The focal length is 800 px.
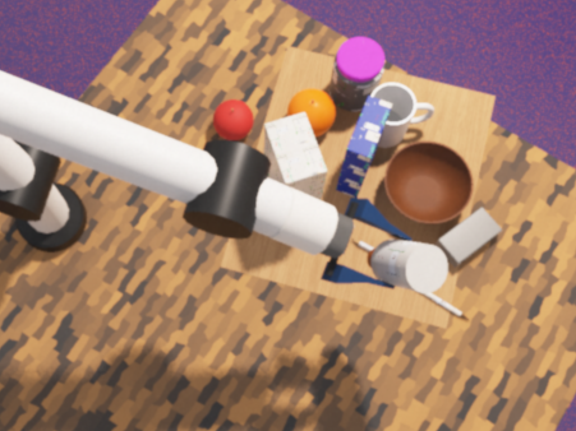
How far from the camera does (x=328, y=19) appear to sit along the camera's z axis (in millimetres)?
2283

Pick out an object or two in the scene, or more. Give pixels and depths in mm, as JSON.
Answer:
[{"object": "bowl", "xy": [428, 182], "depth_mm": 1326}, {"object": "box", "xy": [295, 156], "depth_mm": 1148}, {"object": "jar", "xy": [355, 73], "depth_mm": 1257}]

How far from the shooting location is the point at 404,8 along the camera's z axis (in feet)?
7.554

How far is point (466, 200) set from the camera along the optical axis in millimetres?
1272

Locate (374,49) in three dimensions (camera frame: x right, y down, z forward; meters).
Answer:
(0.136, -0.263, 1.272)

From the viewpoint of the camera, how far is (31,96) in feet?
2.745

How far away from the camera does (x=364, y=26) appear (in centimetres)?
228.0

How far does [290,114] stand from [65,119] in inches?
20.51

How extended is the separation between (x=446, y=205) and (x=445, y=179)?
47mm

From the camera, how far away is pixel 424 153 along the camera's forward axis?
1.317 meters

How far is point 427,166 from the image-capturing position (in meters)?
1.329

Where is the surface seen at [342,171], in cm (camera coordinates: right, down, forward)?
(8.4, -6.8, 123.8)

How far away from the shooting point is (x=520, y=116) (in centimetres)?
220.6

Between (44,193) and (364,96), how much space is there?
536mm
